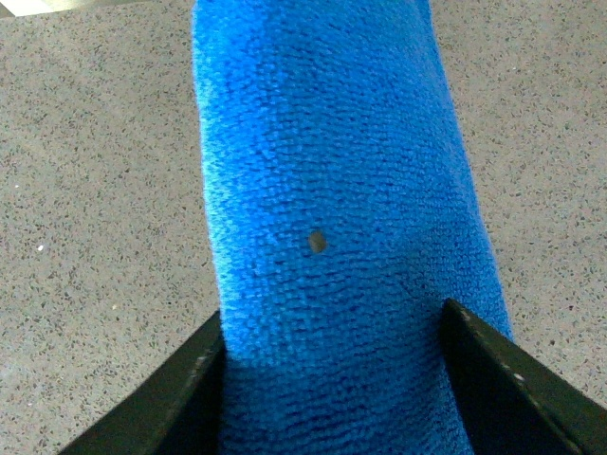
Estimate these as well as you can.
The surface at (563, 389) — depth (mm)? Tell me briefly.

64 millimeters.

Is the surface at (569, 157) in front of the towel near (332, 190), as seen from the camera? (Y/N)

N

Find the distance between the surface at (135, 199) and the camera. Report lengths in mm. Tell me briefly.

267 millimeters, roughly.

